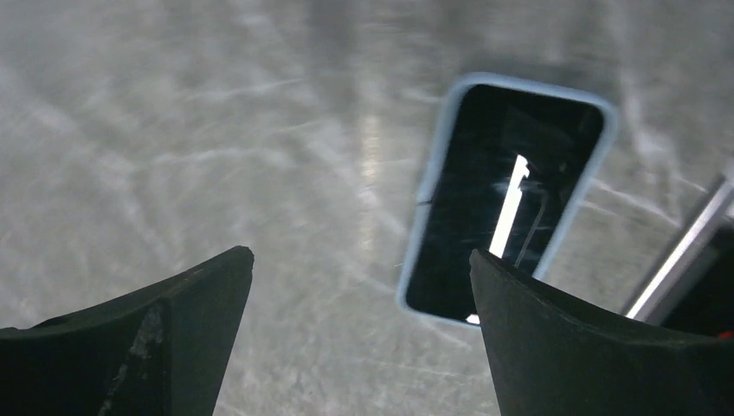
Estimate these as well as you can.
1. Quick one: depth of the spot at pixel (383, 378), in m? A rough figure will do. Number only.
0.30
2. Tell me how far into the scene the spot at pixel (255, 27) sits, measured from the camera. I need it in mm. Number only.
176
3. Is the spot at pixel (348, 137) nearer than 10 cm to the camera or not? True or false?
False
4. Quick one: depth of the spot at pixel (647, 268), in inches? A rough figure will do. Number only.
8
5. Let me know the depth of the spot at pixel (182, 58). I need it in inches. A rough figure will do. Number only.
7
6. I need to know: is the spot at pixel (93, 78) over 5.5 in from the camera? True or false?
True
